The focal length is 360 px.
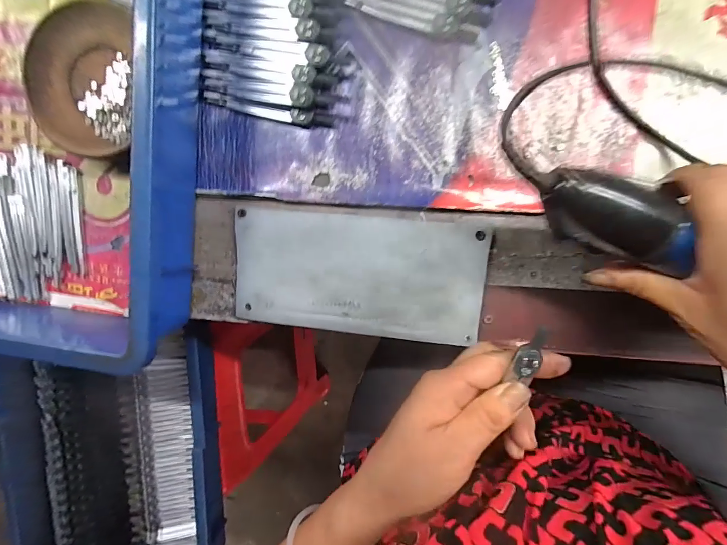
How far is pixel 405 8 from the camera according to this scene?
268 mm

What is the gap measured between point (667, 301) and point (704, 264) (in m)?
0.03

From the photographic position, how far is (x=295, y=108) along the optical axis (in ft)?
0.90

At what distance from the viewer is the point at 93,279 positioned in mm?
318

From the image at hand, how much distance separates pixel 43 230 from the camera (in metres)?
0.31

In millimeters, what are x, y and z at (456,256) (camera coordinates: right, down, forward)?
(71, -13, 277)

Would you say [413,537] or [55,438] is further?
[55,438]

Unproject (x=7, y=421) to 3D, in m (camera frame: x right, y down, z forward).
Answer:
(-0.467, 0.195, 0.471)

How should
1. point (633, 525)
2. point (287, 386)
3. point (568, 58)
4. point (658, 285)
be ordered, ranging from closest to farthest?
1. point (633, 525)
2. point (658, 285)
3. point (568, 58)
4. point (287, 386)

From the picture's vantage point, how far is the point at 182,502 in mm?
516

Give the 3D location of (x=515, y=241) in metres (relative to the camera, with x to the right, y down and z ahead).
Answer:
(0.117, -0.024, 0.278)

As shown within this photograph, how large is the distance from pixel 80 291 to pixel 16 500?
41.6 centimetres

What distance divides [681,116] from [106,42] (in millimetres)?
432

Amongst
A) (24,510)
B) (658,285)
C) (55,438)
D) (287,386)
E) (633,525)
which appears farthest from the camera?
(287,386)

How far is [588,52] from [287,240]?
25.9 centimetres

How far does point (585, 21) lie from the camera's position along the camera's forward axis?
0.25m

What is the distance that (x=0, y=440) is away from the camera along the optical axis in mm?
465

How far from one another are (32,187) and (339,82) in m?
0.27

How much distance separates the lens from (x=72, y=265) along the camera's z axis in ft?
1.04

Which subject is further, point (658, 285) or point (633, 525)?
point (658, 285)

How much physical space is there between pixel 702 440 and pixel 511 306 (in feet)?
0.89

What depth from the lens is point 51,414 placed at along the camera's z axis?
0.45 meters
